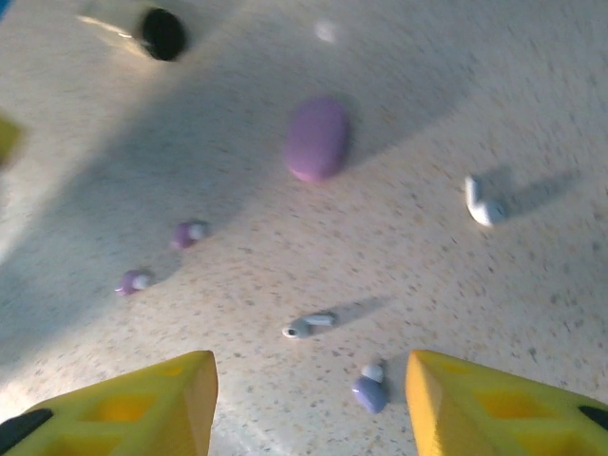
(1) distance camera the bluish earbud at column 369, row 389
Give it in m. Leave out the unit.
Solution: 0.213
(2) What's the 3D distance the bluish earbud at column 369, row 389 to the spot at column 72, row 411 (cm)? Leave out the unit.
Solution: 17.8
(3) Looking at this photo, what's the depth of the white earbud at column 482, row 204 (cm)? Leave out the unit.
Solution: 21.9
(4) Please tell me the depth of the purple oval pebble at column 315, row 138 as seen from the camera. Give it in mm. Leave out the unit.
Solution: 251
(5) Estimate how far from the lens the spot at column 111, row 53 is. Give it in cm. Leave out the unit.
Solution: 39.7
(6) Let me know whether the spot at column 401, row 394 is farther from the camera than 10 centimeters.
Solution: yep
